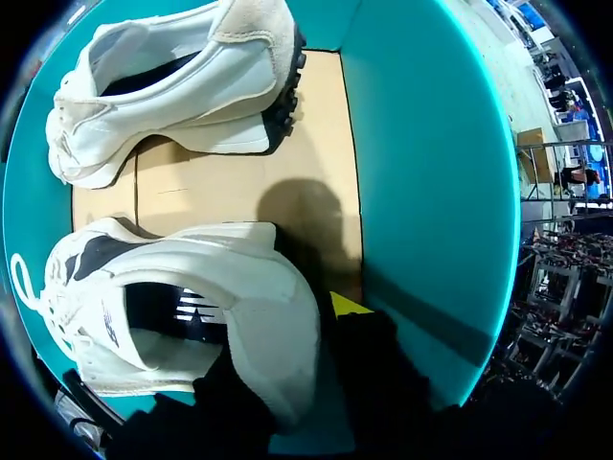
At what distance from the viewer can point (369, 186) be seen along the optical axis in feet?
0.488

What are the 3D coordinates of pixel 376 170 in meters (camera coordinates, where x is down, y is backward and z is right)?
(-0.035, -0.134, 0.046)

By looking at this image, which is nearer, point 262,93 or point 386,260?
point 262,93

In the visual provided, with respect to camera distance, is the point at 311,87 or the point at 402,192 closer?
the point at 402,192

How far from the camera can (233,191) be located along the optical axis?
0.509 feet

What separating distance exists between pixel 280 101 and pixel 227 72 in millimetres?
56

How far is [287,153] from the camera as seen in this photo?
16.0cm

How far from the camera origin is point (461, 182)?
62 mm

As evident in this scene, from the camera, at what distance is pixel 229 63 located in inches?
2.42

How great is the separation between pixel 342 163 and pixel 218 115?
0.351 feet

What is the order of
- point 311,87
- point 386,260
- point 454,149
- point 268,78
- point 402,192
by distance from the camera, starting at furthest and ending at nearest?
1. point 311,87
2. point 386,260
3. point 402,192
4. point 268,78
5. point 454,149

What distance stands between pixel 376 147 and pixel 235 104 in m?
0.095

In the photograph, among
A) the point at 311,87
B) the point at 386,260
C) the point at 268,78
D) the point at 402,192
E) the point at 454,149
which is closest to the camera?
the point at 454,149

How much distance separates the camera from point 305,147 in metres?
0.162

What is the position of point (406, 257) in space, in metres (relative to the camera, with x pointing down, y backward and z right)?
(0.021, -0.107, 0.055)

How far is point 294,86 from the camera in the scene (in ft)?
0.382

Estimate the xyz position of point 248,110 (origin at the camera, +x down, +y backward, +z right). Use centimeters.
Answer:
(-6.5, -10.5, -3.7)

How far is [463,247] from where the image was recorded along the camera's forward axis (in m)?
0.064

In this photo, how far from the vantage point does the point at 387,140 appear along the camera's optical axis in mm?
114

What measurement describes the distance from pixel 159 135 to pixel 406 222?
8.52 inches

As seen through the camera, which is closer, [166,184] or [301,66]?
[301,66]

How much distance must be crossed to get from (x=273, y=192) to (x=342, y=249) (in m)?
0.075

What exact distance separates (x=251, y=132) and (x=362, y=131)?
8.5 centimetres
